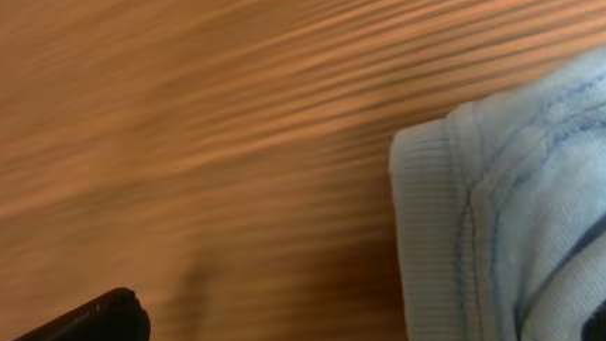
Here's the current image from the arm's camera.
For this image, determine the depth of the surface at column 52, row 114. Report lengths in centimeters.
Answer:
Relative to the camera, the surface at column 52, row 114 sits at a depth of 17 centimeters.
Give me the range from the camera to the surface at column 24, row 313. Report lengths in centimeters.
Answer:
Looking through the camera, the surface at column 24, row 313 is about 17 centimeters away.
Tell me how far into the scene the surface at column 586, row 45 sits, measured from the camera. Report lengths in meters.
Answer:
From the lens, the surface at column 586, row 45 is about 0.10 meters away.
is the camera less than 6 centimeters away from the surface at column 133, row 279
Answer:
nope
